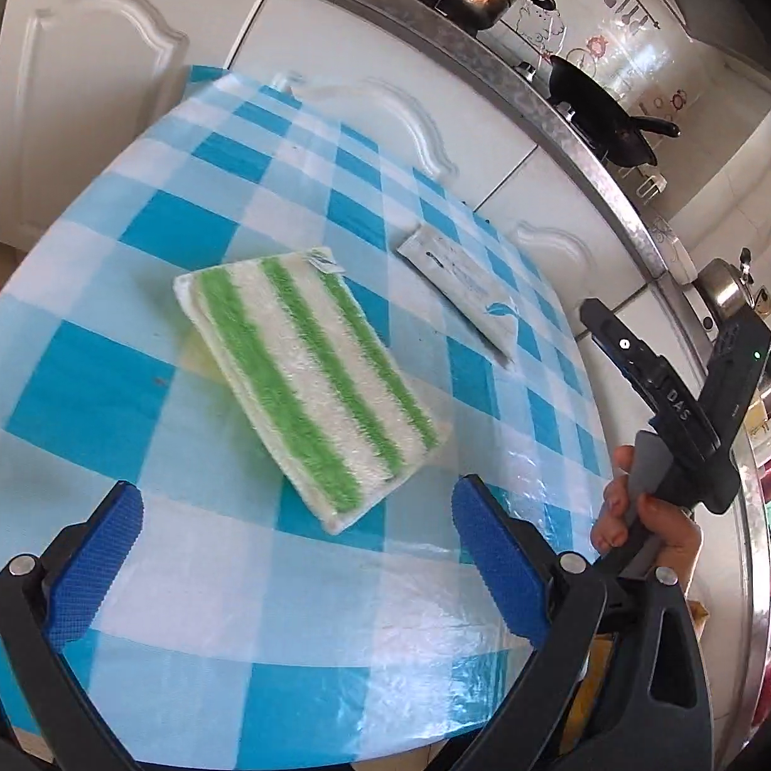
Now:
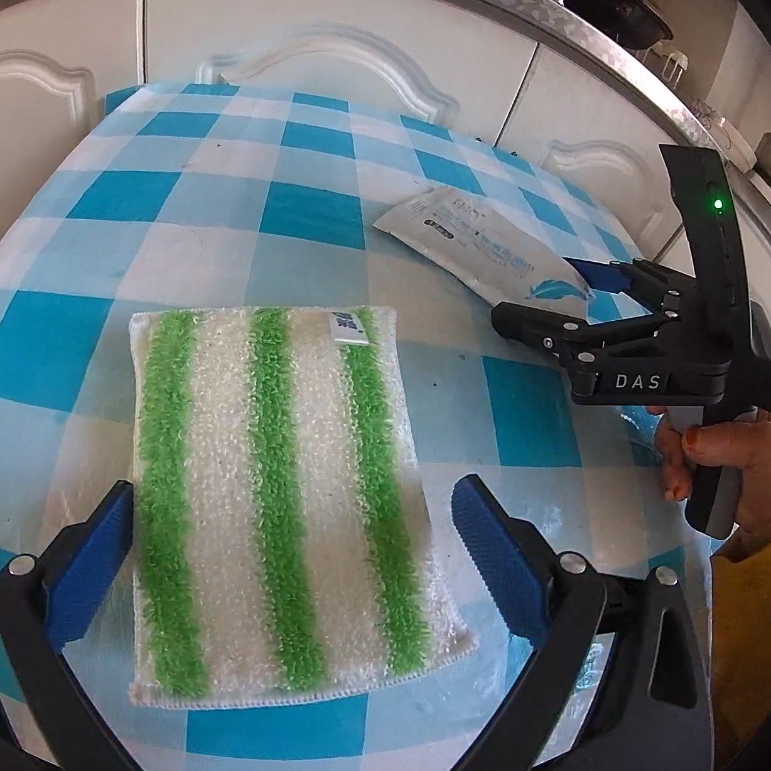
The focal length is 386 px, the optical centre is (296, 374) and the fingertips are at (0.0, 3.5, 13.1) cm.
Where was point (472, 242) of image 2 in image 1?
[452, 270]
